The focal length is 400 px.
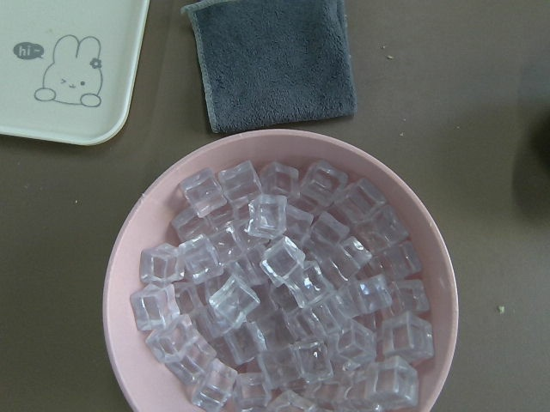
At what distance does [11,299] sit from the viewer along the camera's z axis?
32.9 cm

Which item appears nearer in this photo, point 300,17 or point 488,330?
point 488,330

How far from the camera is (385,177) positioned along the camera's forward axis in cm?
23.7

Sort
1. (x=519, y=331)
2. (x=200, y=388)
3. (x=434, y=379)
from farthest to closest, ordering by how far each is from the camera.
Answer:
1. (x=519, y=331)
2. (x=200, y=388)
3. (x=434, y=379)

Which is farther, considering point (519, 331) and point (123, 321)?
point (519, 331)

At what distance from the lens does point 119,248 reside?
0.235 m

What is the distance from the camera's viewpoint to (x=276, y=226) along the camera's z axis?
269mm

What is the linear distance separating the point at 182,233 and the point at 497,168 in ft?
0.833

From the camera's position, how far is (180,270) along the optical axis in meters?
0.267

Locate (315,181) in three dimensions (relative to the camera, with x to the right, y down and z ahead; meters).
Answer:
(0.027, -0.016, 0.267)

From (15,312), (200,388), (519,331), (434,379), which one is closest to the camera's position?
(434,379)

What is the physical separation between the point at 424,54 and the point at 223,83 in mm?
172

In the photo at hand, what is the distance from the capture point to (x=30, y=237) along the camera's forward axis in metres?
0.335

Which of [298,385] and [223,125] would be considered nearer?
[298,385]

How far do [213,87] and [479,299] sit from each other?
0.274m

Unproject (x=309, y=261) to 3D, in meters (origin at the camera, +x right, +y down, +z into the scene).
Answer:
(0.023, 0.039, 0.271)

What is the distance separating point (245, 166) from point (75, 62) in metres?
0.203

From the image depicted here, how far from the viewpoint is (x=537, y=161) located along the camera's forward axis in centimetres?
32.2

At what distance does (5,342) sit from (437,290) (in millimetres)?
337

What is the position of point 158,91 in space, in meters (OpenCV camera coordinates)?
(-0.101, -0.098, 0.343)

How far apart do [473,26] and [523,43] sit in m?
0.044

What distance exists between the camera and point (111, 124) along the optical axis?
33.9cm

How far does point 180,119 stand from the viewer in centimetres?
34.0
